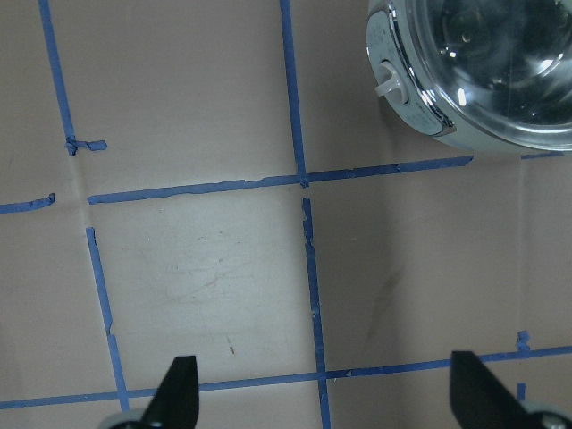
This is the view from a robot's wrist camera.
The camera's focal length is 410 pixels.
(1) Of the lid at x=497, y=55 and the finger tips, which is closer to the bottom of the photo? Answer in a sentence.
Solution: The finger tips are nearer the bottom of the photo than the lid at x=497, y=55.
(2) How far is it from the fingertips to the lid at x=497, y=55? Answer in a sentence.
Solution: Measured from the fingertips, the lid at x=497, y=55 is 13.4 in away.
